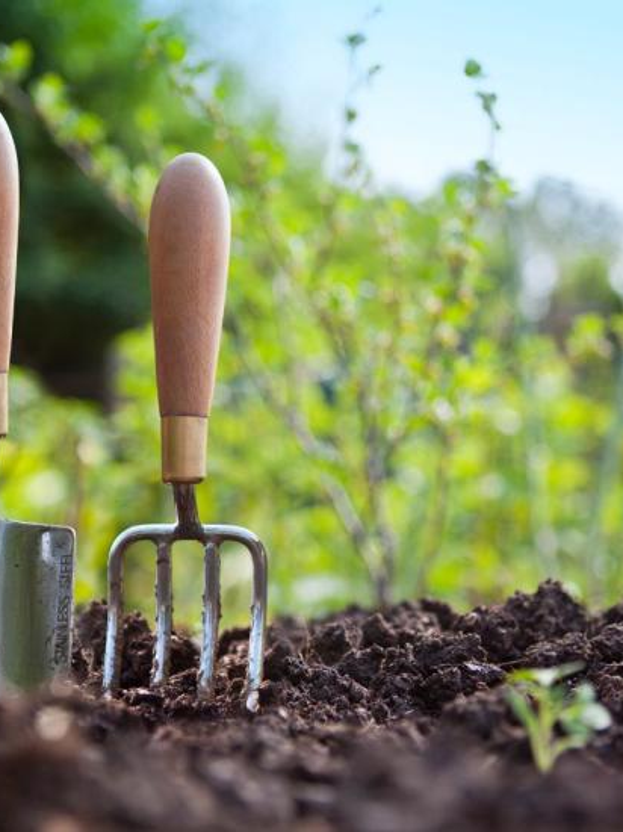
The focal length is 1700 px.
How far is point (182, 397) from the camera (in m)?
0.758
